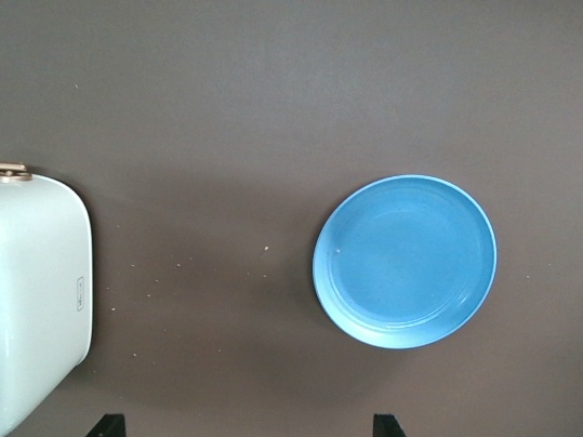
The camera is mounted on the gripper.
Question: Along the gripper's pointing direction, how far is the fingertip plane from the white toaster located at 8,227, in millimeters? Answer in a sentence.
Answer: The gripper's remaining advance to be level with the white toaster located at 8,227 is 173 mm.

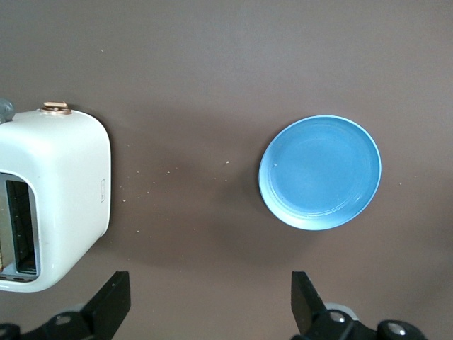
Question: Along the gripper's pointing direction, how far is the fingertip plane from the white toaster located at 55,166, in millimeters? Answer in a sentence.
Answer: The gripper's remaining advance to be level with the white toaster located at 55,166 is 154 mm.

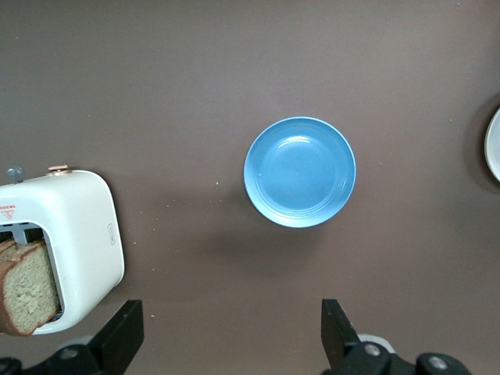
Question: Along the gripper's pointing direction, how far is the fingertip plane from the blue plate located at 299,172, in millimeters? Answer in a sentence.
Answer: The gripper's remaining advance to be level with the blue plate located at 299,172 is 398 mm.

